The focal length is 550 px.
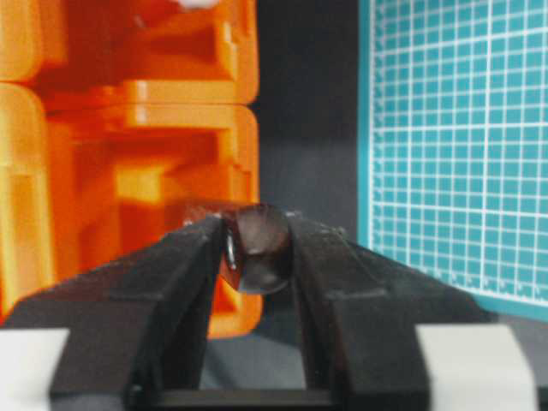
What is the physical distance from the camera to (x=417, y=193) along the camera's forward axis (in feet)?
1.174

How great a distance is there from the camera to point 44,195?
0.184 metres

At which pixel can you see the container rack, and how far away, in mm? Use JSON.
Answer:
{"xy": [129, 163], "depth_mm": 360}

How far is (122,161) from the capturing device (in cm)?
36.2

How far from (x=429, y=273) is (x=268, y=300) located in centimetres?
14.0

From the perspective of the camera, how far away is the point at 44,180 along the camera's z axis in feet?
0.599

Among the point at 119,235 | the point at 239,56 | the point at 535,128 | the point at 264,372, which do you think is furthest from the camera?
the point at 264,372

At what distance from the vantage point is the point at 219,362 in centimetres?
51.0

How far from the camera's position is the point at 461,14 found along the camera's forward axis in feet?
1.062

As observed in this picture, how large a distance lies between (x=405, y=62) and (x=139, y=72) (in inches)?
6.67

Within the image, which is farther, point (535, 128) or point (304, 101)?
point (304, 101)

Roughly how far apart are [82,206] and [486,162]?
250 mm

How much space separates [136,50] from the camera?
333mm

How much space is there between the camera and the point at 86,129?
262 millimetres

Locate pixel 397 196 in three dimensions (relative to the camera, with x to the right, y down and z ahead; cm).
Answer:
(9.0, -0.4, 36.8)

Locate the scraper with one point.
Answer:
(259, 258)

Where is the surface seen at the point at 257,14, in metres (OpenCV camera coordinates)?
(-0.006, -0.151, 0.437)

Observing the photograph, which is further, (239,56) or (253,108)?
(253,108)

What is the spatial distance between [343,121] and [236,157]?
16.5cm
